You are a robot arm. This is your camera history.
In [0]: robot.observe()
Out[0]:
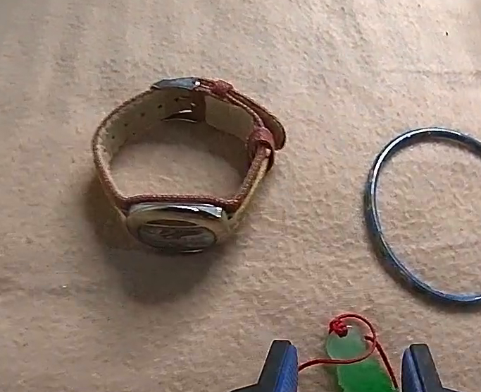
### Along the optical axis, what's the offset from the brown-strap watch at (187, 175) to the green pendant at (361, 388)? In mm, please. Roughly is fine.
-30

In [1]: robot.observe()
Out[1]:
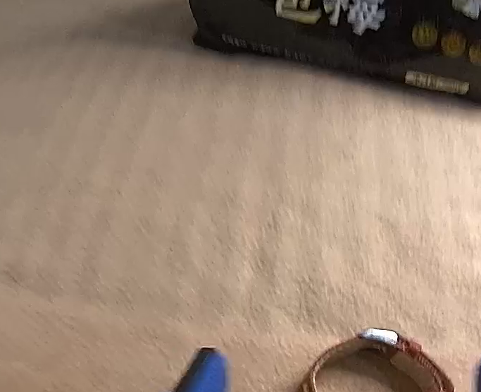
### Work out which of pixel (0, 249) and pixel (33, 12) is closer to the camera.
pixel (0, 249)

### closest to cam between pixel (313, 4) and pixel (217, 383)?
pixel (217, 383)

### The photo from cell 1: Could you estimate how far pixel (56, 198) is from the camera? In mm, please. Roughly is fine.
227

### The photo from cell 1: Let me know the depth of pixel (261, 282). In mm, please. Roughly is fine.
202

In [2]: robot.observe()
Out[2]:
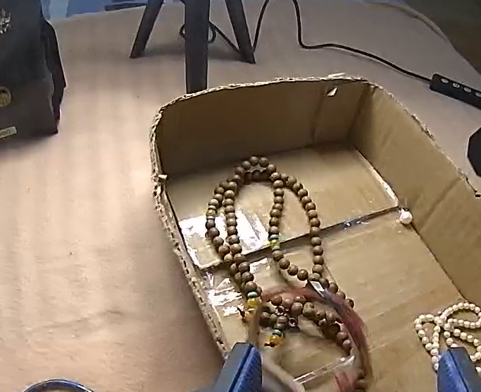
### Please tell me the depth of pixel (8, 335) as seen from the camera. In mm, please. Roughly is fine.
224

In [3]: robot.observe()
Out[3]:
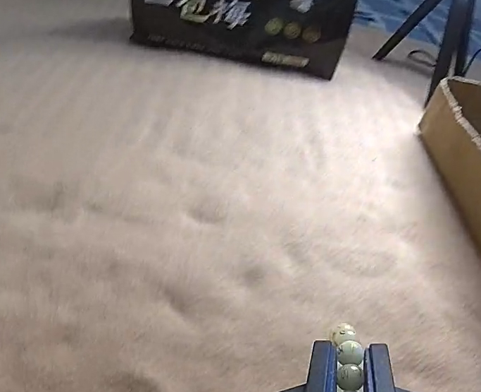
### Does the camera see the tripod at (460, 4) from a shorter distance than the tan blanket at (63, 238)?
no

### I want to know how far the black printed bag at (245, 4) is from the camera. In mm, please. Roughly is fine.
424

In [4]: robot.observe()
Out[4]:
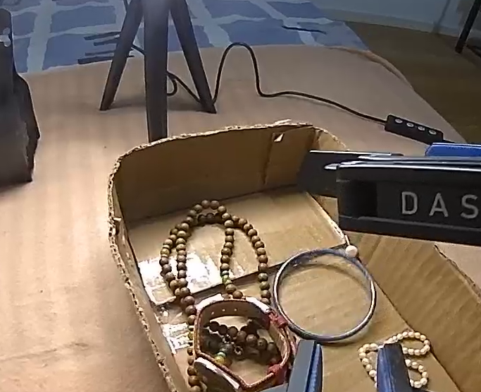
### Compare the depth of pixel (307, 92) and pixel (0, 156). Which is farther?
pixel (307, 92)

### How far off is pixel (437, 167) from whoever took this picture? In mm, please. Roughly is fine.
101

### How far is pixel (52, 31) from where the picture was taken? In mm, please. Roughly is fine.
649

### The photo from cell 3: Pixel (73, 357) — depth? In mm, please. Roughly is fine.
195

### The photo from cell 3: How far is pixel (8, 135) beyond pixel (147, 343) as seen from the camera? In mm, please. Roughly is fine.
101

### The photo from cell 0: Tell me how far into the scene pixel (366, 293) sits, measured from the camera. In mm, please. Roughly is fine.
136

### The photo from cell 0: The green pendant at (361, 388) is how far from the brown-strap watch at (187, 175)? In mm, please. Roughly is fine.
92

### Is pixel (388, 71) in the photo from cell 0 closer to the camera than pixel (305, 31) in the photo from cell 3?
yes

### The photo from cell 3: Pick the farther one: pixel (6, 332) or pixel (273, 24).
pixel (273, 24)

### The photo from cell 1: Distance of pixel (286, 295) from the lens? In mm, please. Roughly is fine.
198

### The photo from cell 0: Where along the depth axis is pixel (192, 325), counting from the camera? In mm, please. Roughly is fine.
132

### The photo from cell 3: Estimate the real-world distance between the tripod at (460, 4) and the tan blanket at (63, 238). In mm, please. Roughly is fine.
455

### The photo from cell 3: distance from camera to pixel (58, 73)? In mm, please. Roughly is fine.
386

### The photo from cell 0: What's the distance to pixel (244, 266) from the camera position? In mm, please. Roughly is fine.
140

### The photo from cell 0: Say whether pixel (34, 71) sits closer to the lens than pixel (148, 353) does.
no

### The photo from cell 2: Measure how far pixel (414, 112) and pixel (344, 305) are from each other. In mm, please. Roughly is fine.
252

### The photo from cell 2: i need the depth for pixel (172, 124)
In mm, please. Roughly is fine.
273

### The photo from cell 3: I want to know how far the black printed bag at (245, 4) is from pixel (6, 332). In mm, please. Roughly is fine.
368

